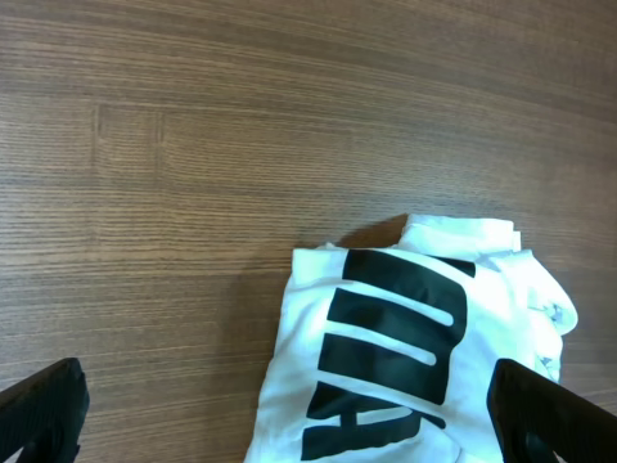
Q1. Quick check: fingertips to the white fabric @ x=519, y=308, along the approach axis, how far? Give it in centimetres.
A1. roughly 16 centimetres

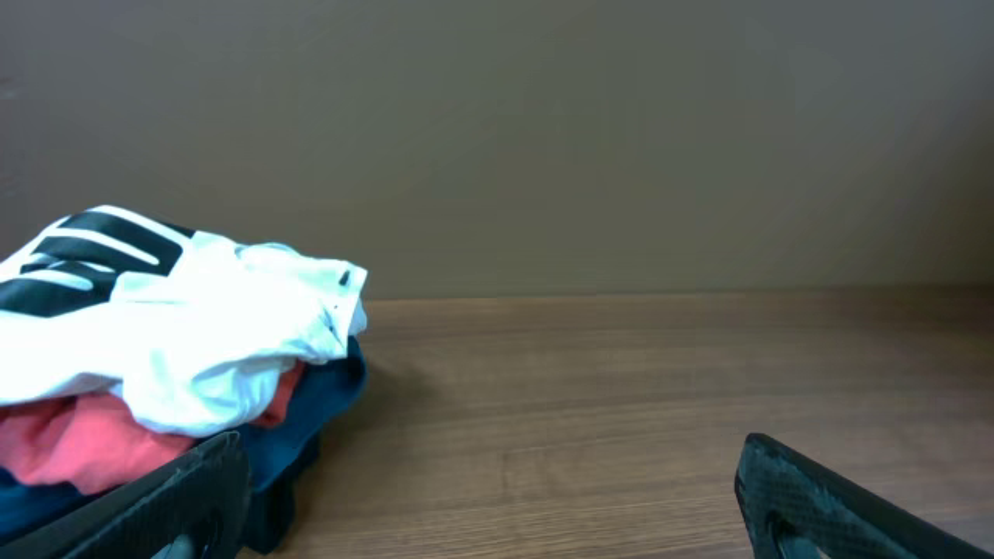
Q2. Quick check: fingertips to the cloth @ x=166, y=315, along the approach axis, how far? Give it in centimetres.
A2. roughly 19 centimetres

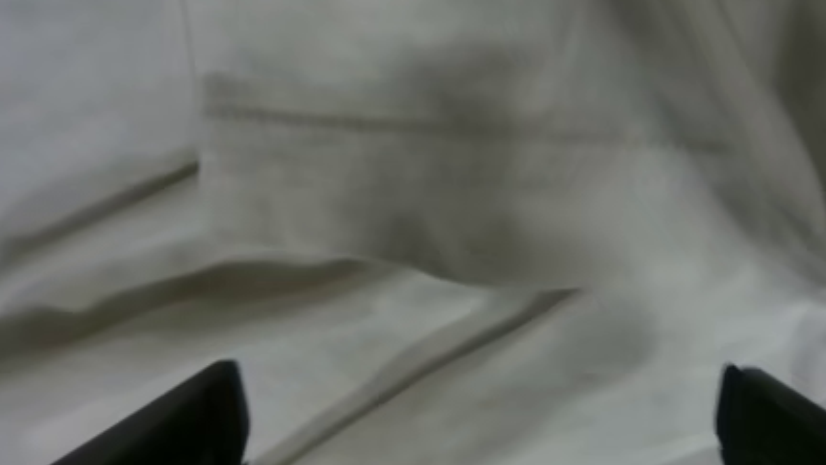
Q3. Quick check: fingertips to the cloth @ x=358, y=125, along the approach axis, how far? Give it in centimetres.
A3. roughly 4 centimetres

